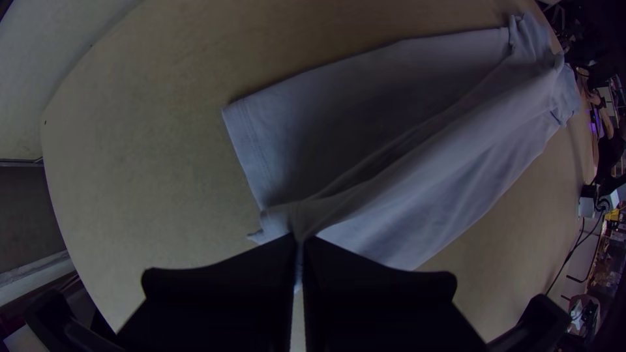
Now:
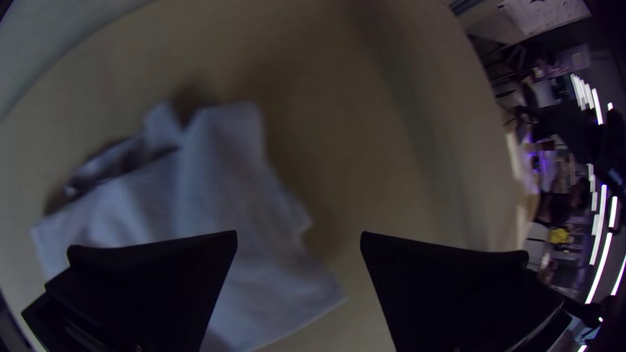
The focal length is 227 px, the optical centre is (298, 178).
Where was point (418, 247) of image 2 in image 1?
on the gripper
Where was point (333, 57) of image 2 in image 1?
out of view
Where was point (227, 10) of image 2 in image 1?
out of view
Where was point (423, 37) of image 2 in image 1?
out of view
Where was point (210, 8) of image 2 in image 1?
out of view
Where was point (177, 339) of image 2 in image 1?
on the gripper
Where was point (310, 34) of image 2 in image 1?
out of view
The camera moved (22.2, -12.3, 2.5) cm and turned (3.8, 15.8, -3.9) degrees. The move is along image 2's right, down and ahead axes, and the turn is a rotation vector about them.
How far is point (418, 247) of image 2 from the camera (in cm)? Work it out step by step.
In image 1: it moves with the camera, so can't triangulate
Estimated depth ≈ 6.7 cm
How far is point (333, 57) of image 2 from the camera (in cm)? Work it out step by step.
In image 1: out of view, so can't triangulate
Estimated depth ≈ 26.9 cm
